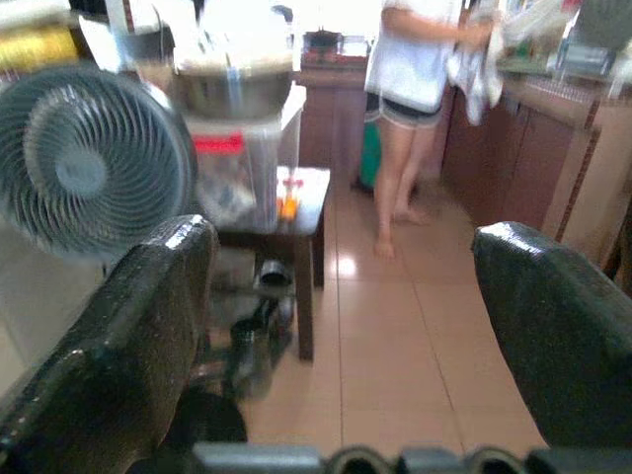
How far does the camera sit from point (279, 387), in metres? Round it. Approximately 1.04 m
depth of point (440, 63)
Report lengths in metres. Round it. Approximately 1.28 m
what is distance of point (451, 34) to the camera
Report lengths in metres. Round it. Approximately 1.18 m
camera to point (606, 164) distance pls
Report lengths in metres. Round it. Approximately 1.04 m
